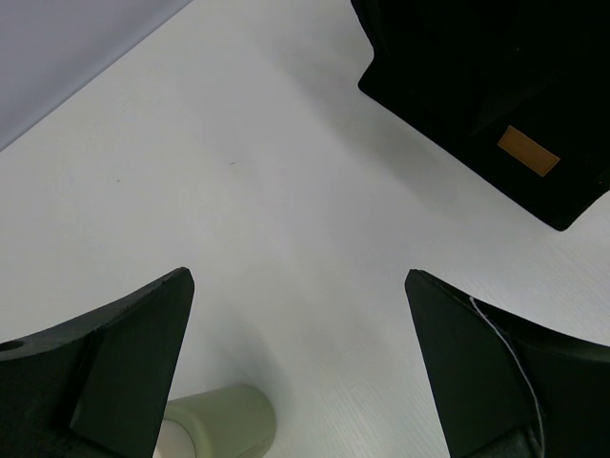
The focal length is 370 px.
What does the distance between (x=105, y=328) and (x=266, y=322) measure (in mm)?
293

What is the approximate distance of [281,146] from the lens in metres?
0.43

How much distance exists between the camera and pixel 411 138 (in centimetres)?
38.7

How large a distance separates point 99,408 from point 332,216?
0.32 meters

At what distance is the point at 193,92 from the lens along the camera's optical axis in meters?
0.49

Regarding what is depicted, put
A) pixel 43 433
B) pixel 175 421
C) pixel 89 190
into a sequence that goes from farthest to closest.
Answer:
pixel 89 190
pixel 175 421
pixel 43 433

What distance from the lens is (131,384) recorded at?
9.7 centimetres

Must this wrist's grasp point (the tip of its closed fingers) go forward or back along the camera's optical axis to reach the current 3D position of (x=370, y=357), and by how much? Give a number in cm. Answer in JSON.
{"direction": "forward", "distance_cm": 18.7}

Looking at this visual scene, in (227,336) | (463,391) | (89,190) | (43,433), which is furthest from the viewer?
(89,190)

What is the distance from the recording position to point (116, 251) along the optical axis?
44.5 cm

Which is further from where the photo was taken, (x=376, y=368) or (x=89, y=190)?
(x=89, y=190)

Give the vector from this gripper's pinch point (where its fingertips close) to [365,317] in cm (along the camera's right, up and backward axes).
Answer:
(5.7, -6.0, -19.9)

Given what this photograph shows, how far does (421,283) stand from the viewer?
0.444ft

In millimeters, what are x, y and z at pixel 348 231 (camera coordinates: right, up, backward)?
(42, 1, -377)

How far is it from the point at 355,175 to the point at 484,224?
0.13 m

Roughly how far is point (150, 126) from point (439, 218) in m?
0.38

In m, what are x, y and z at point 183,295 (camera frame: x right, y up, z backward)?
(-0.046, -0.023, -0.138)

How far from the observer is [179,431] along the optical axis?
232 millimetres

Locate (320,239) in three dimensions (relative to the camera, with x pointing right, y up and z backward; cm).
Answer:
(1.5, -0.7, -38.2)

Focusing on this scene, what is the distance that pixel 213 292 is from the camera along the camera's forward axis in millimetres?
396

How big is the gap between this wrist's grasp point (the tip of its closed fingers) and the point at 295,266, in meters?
0.23

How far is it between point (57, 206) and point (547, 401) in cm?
57.1

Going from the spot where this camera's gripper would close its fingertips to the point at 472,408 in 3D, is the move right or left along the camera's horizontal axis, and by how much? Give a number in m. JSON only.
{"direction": "right", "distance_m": 0.045}

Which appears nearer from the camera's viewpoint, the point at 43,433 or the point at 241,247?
the point at 43,433

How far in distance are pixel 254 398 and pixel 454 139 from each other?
0.31m

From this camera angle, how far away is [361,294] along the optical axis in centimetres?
35.5

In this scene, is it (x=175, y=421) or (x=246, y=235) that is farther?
(x=246, y=235)
